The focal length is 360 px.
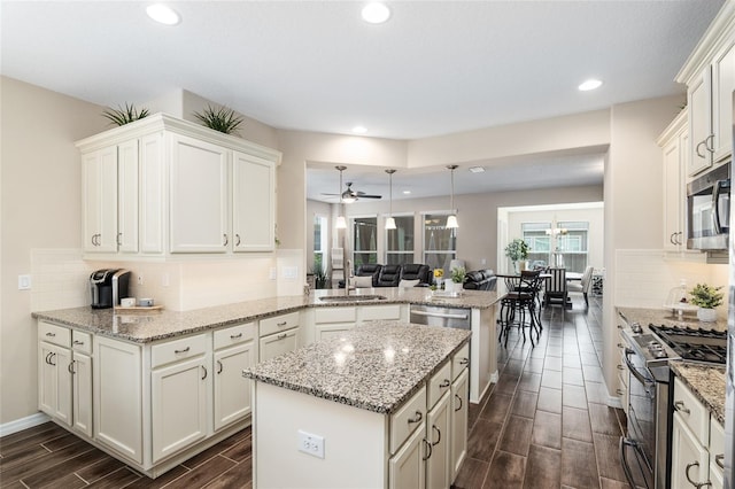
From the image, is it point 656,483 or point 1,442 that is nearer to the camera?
point 656,483

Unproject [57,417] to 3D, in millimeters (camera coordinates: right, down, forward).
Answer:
(-2354, 1314, 2740)

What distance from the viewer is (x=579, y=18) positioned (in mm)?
2053

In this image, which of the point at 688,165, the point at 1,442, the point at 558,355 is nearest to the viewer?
the point at 688,165

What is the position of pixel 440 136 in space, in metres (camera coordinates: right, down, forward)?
(0.85, -1.27, 4.21)

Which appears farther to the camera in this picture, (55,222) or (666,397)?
(55,222)

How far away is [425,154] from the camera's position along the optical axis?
4332 mm

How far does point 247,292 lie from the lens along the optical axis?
11.6 ft

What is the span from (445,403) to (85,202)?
3.30 metres

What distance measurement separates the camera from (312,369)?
1.58 meters

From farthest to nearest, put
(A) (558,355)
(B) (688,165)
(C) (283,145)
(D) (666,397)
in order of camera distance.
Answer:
(A) (558,355)
(C) (283,145)
(B) (688,165)
(D) (666,397)

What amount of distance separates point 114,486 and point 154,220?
169 cm

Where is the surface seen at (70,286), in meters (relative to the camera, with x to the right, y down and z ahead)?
(-2.51, 0.35, 3.04)

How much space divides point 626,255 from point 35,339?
5.02 metres

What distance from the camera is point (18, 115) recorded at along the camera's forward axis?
2.77 m

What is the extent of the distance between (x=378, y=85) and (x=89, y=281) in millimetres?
2993

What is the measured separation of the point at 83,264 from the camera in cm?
312

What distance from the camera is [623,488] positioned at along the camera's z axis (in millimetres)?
2166

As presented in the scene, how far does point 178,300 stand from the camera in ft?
9.61

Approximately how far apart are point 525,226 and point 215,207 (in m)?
10.6

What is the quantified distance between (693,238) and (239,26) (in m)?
2.88

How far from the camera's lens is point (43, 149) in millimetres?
2898

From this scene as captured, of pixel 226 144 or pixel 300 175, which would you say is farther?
pixel 300 175
